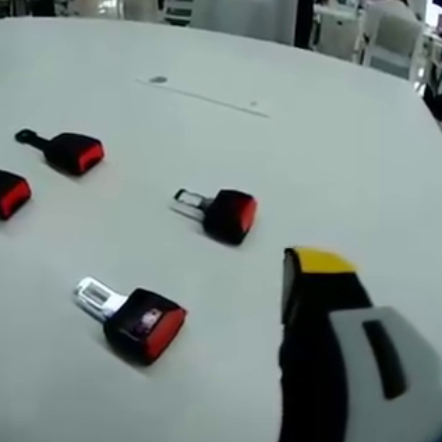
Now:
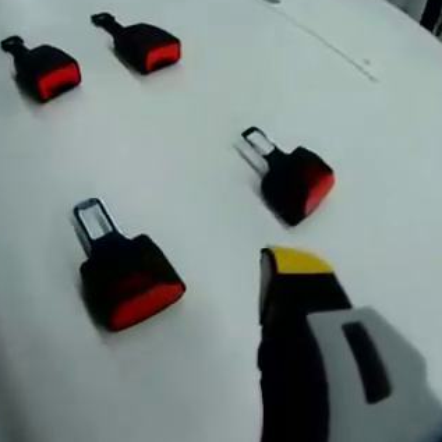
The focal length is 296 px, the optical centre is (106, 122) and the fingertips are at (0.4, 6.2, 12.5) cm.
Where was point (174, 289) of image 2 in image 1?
[180, 314]
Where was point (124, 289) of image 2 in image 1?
[144, 329]
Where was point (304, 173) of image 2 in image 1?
[231, 206]
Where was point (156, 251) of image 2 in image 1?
[154, 295]
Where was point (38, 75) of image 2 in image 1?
out of view
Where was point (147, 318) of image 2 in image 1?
[168, 346]
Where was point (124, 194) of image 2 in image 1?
[104, 266]
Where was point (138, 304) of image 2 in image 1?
[159, 335]
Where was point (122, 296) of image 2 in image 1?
[145, 334]
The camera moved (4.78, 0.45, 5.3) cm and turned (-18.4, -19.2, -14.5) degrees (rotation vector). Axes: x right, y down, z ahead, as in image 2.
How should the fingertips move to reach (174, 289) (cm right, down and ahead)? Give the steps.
In image 1: (180, 314)
Lens distortion: too large to triangulate
Estimated depth ≈ 13.8 cm
Right of the camera ≈ 3.7 cm
Down from the camera ≈ 9.0 cm
Offset = (right, down, depth) - fingertips = (3.7, 9.0, 13.8) - (0.4, 6.2, 12.5) = (3.3, 2.8, 1.3) cm
Would closing now pinch that exact spot? no
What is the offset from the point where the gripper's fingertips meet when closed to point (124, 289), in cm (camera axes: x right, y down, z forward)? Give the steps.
In image 1: (144, 329)
Lens distortion: too large to triangulate
Estimated depth ≈ 13.6 cm
Right of the camera ≈ 0.9 cm
Down from the camera ≈ 8.7 cm
Offset = (right, down, depth) - fingertips = (0.9, 8.7, 13.6) - (0.4, 6.2, 12.5) = (0.5, 2.5, 1.1) cm
Would closing now pinch that exact spot? no
